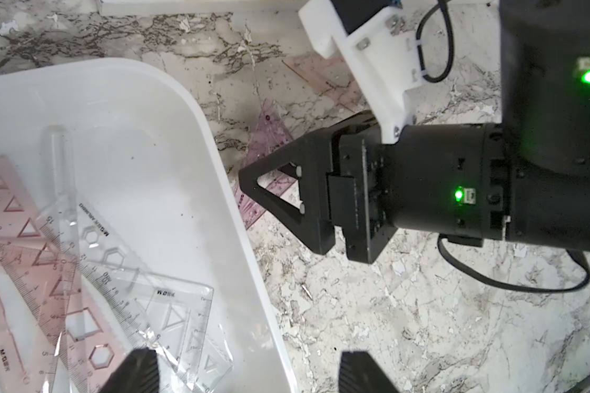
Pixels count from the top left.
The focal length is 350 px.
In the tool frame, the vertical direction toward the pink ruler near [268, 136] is down.
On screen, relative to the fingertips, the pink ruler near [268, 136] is higher.
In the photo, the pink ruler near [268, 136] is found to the right of the gripper.
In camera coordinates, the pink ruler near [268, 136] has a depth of 30.0 centimetres.
